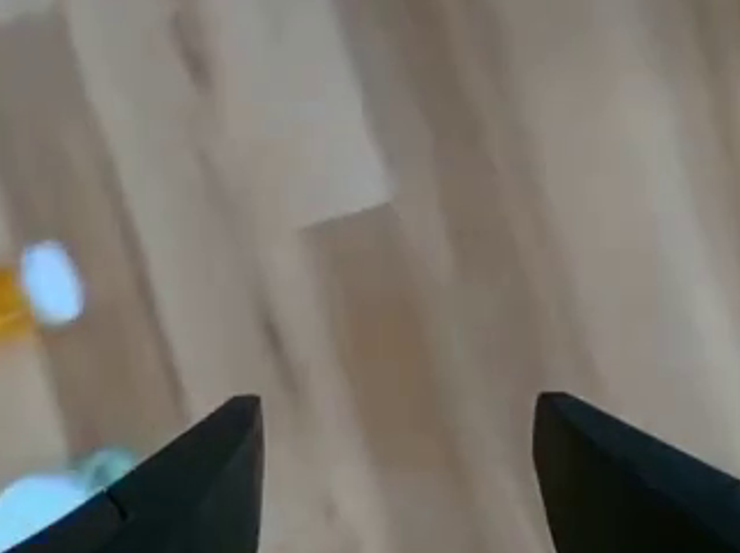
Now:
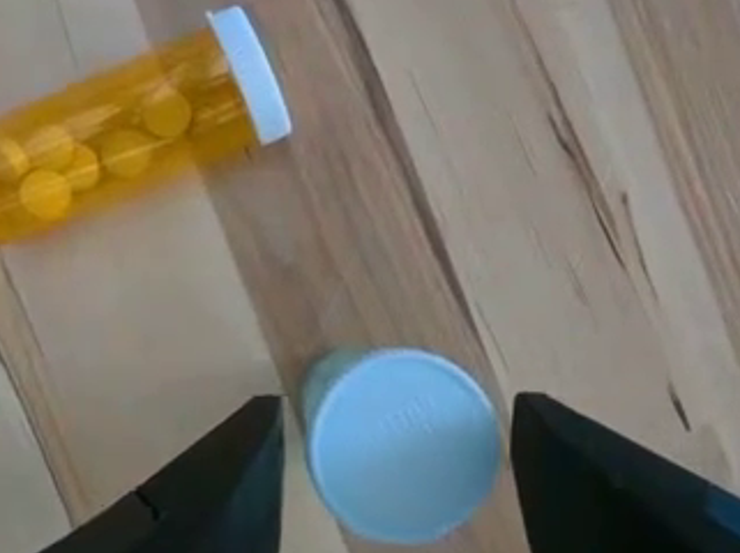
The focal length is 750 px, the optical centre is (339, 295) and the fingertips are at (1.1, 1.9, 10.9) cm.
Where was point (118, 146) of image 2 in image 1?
out of view
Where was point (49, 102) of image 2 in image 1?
out of view
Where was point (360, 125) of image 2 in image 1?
[135, 312]
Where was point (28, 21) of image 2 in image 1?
out of view
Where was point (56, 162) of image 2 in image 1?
out of view
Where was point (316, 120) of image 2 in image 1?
[108, 309]
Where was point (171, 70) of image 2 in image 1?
[17, 277]
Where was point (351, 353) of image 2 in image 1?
[114, 452]
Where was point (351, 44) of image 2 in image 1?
[135, 262]
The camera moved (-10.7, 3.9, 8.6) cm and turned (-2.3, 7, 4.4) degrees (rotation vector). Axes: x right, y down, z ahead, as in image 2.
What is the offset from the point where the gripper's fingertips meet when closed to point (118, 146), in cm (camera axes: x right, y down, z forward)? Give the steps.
Match in image 1: out of view, so can't triangulate
Estimated depth ≈ 14.8 cm
Right of the camera = (x − centre x) × depth / focal length = (118 − 339) × 14.8 / 750 = -4.4 cm
Down from the camera = (y − centre y) × depth / focal length = (146 − 295) × 14.8 / 750 = -2.9 cm
Offset = (right, down, depth) − fingertips = (-4.4, -2.9, 14.8) − (1.1, 1.9, 10.9) = (-5.5, -4.8, 3.9) cm
Between the fingers? no
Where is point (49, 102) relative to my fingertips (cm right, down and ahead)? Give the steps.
Match in image 1: out of view, so can't triangulate
Estimated depth ≈ 15.0 cm
Right of the camera = (x − centre x) × depth / focal length = (49 − 339) × 15.0 / 750 = -5.8 cm
Down from the camera = (y − centre y) × depth / focal length = (102 − 295) × 15.0 / 750 = -3.9 cm
Offset = (right, down, depth) − fingertips = (-5.8, -3.9, 15.0) − (1.1, 1.9, 10.9) = (-6.9, -5.8, 4.1) cm
Between the fingers? no
